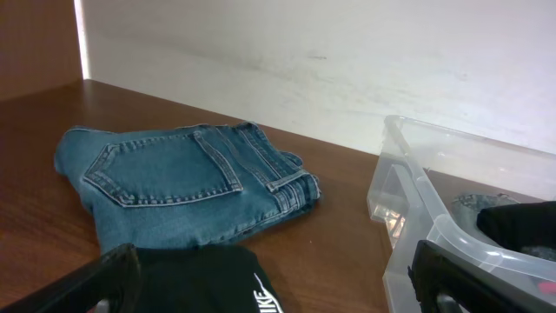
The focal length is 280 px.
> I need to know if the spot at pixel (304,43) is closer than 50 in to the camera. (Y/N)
Y
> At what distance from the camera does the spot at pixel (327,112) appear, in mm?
606
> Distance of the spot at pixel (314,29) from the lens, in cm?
54.0
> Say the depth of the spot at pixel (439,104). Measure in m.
0.555
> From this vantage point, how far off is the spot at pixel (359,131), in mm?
611
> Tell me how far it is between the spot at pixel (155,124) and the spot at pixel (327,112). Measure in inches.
13.7
